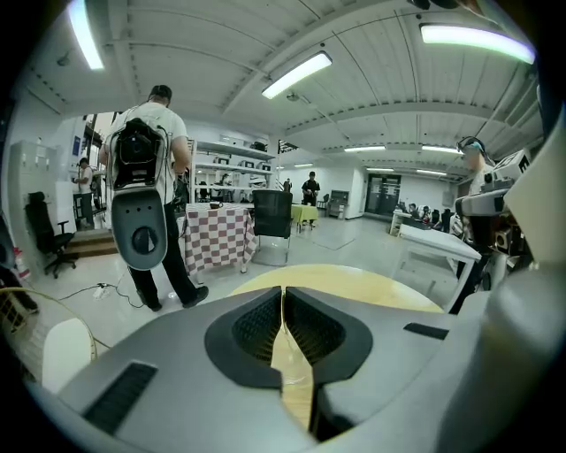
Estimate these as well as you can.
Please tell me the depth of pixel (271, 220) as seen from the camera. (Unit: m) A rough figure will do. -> 1.7 m.
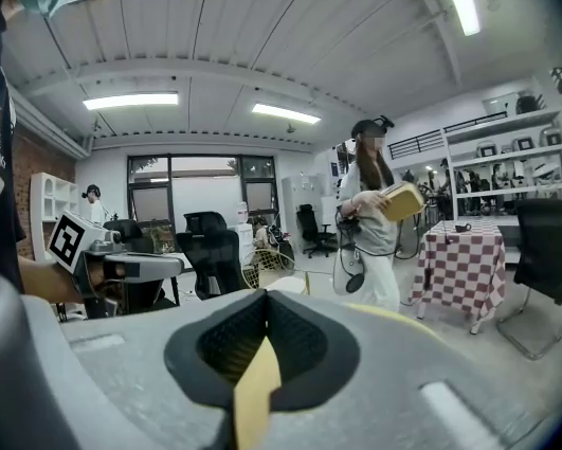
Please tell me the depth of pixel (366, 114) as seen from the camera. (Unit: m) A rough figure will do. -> 2.9 m.
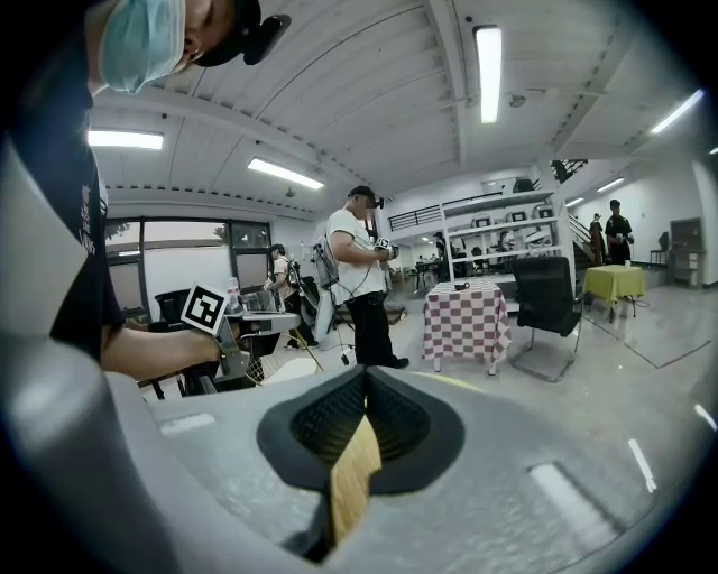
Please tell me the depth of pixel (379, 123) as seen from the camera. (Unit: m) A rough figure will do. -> 1.8 m.
